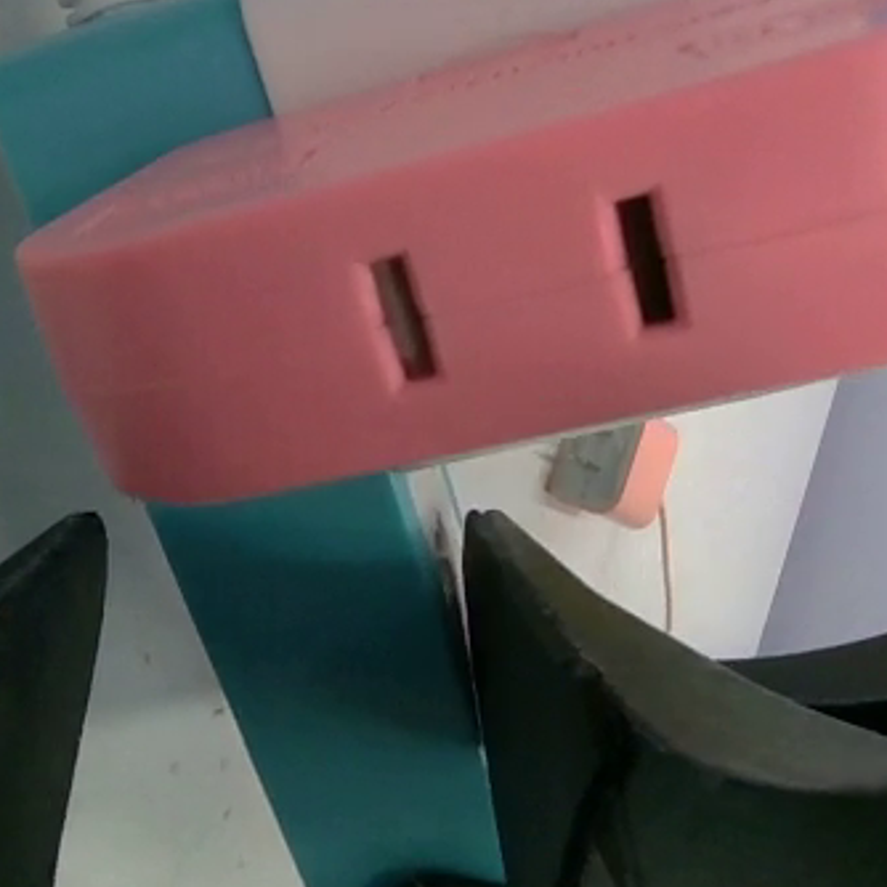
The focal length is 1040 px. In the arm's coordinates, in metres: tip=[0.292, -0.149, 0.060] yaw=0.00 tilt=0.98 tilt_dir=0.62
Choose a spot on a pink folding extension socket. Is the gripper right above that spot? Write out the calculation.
Pink folding extension socket: at (819, 168)
Spot straight below the gripper: (53, 430)
Error right in the image ≈ -0.020 m (measured in the arm's xy plane; from this camera angle, the point appears right of the landing spot)
Error up in the image ≈ 0.061 m
Image right, in the arm's axes = (cos(yaw), sin(yaw)) = (cos(0.00), sin(0.00)) = (1.000, 0.000)
Image up, in the arm's axes = (-sin(yaw), cos(yaw)) = (0.000, 1.000)
Move = error right × image right + error up × image up = -0.020 × (1.000, 0.000) + 0.061 × (0.000, 1.000) = (-0.020, 0.061) m
New position = tip + move = (0.292, -0.149) + (-0.020, 0.061) = (0.272, -0.088) m
Distance to move = √((-0.020)² + 0.061²) = 0.064 m
Lined up (within 0.02 m)? 0.064 ≥ 0.02, so no
